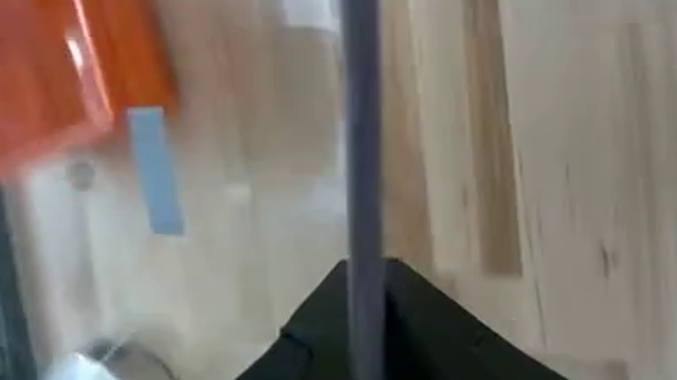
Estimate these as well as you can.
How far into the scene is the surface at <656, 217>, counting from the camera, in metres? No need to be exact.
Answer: Approximately 0.26 metres.
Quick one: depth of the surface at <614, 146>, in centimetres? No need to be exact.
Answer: Approximately 26 centimetres.
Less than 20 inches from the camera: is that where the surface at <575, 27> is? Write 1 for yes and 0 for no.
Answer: 1
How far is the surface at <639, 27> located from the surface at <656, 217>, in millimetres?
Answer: Approximately 84 millimetres.
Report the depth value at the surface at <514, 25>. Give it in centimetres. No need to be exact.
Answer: Approximately 27 centimetres.
